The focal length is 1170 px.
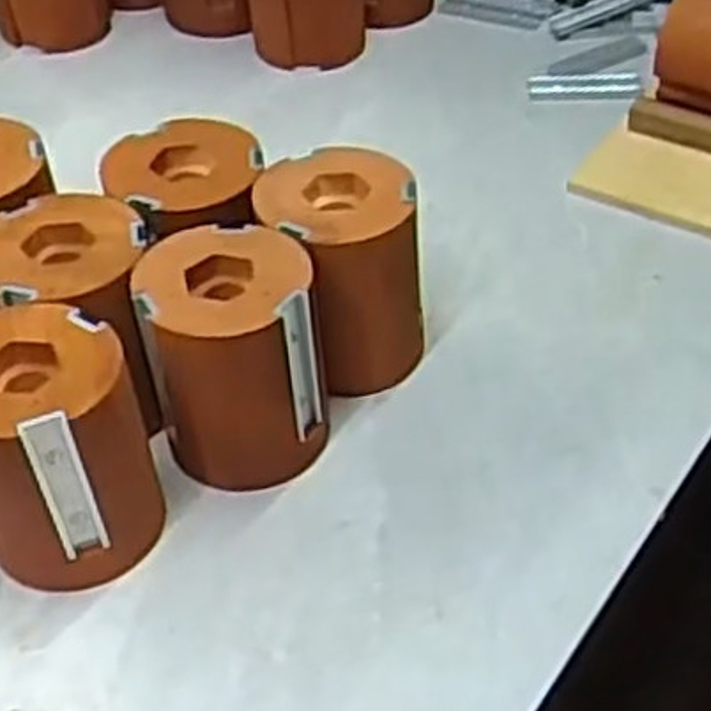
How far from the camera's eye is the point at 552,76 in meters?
0.82

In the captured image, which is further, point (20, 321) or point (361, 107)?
point (361, 107)

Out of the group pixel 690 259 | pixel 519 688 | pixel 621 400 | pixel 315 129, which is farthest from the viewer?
pixel 315 129

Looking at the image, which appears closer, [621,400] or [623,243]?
[621,400]

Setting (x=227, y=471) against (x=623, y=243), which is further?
(x=623, y=243)

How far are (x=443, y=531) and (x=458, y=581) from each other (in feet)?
0.09

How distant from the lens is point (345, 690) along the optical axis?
1.593 ft

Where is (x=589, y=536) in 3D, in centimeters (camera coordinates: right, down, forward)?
(10.8, 8.3, 52.8)

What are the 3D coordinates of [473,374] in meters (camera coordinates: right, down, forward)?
(0.062, 0.010, 0.618)

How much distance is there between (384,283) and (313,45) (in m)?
0.33

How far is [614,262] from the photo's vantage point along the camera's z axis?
2.219 feet

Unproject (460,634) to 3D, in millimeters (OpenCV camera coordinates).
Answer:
(45, 121, 497)

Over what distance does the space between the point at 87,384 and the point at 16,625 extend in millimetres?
119

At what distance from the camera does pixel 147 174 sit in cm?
59.6

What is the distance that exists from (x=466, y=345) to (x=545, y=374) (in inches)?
1.87

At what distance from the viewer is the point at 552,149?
75.1 cm

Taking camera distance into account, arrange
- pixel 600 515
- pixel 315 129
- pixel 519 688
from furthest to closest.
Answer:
pixel 315 129 > pixel 600 515 > pixel 519 688

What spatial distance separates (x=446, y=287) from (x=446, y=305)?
0.01 meters

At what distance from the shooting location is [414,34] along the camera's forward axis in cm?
87.7

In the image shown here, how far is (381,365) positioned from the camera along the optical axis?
60.0 centimetres

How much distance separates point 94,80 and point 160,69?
4.5 centimetres

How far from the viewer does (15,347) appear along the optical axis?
1.647 ft

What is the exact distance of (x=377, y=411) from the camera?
0.60 meters
